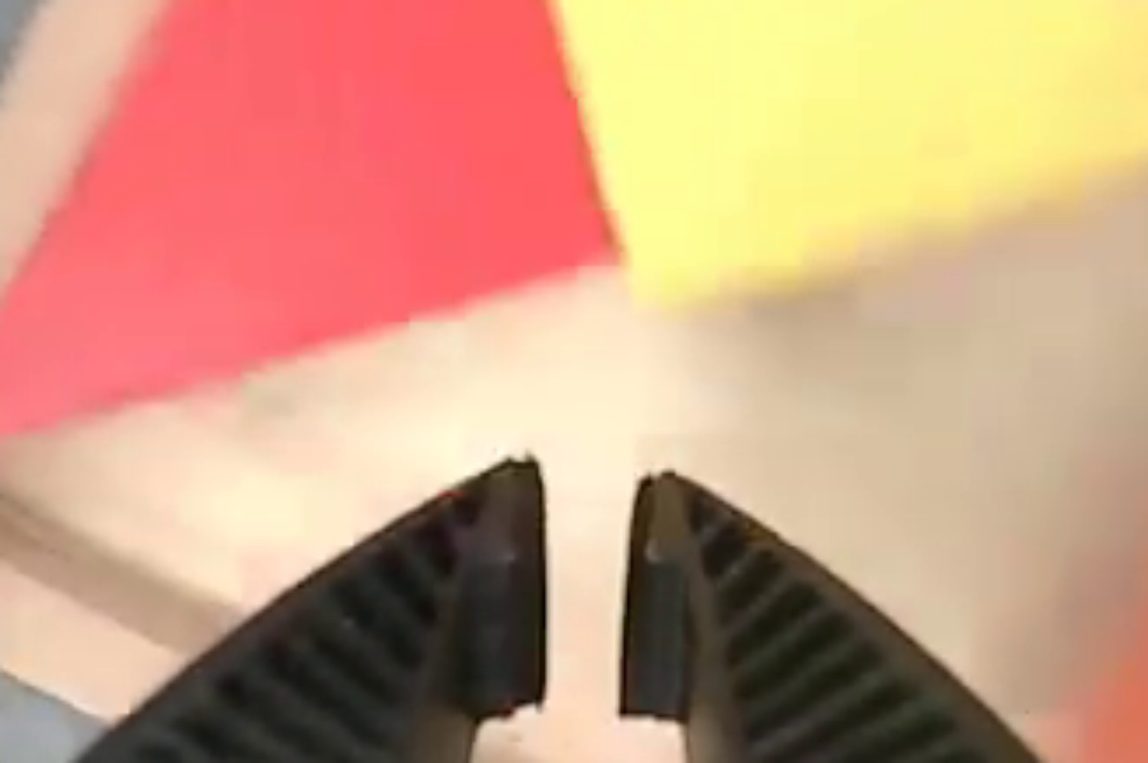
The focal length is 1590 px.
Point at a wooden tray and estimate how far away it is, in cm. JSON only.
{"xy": [988, 421], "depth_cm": 15.7}
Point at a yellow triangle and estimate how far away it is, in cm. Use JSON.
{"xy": [838, 54], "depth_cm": 14.9}
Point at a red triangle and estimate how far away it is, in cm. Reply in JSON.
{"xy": [341, 152], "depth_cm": 15.3}
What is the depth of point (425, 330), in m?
0.159
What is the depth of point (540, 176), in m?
0.152
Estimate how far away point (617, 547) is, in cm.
15.9
